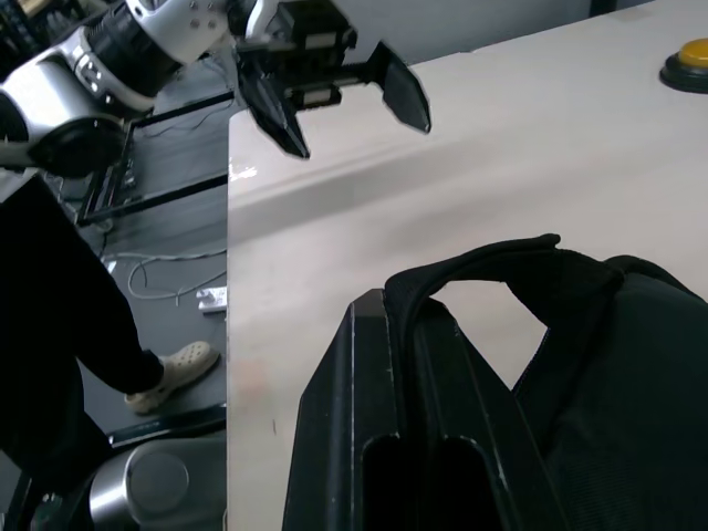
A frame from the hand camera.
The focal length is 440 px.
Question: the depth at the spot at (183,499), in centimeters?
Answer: That's 40.9 cm.

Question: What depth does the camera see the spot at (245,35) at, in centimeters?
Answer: Depth: 27.3 cm.

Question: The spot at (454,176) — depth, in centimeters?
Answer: 42.6 cm, roughly.

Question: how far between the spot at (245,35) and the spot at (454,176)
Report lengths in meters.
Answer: About 0.235 m apart.

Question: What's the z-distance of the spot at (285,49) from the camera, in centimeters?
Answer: About 26.1 cm from the camera.

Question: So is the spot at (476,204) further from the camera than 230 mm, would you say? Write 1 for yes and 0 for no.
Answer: 1

